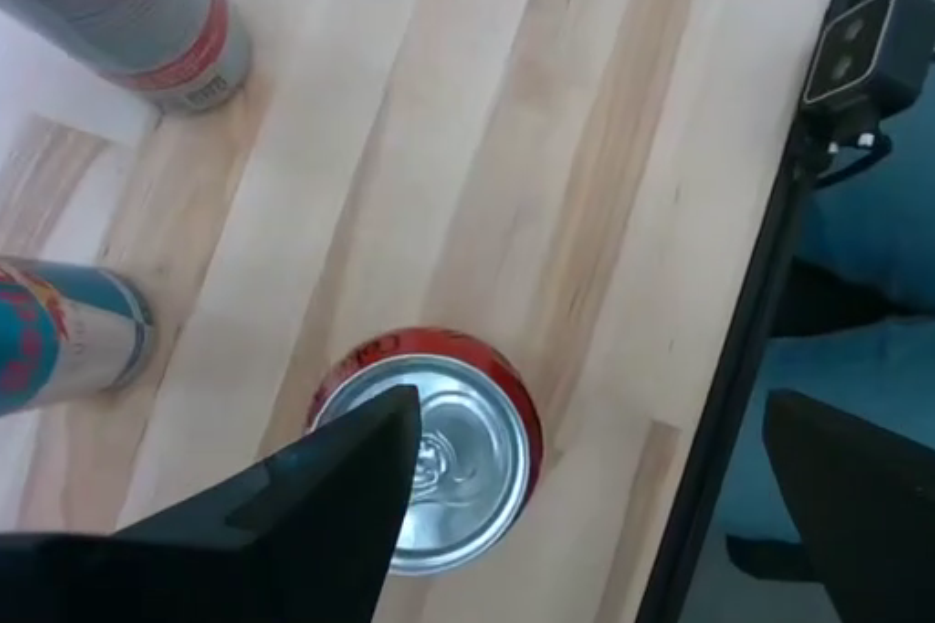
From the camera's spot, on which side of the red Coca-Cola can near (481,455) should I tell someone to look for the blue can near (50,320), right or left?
left
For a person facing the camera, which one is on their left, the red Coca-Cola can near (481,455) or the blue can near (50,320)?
the red Coca-Cola can
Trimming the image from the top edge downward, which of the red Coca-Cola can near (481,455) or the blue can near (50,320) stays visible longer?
the red Coca-Cola can
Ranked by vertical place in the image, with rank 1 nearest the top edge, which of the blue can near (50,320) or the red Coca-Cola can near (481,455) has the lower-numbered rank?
the blue can
